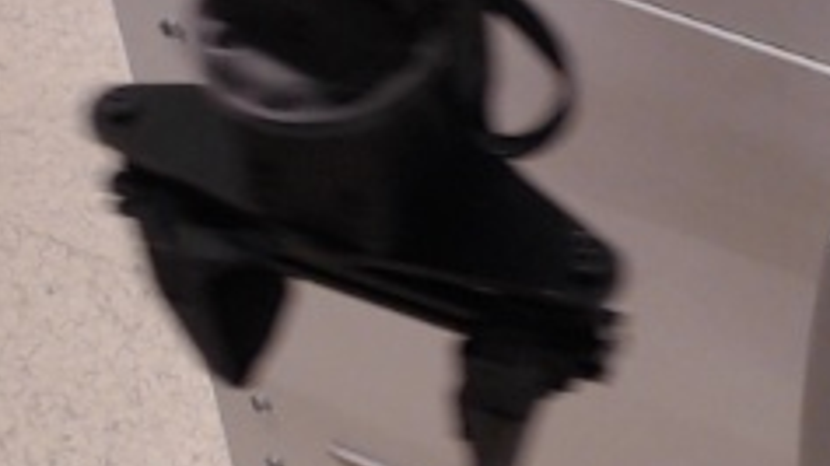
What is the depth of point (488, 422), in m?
0.398
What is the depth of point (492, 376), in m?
0.383
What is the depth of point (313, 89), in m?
0.335
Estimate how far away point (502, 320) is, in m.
0.380
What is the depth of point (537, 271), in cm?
36.9
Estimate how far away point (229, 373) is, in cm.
42.8
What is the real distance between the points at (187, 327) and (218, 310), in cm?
0.9
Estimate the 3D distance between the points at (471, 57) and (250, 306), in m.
0.082
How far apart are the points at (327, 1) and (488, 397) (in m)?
0.101
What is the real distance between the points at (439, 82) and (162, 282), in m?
0.075
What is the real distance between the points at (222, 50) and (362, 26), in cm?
2.7
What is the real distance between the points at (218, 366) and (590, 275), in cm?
9.7
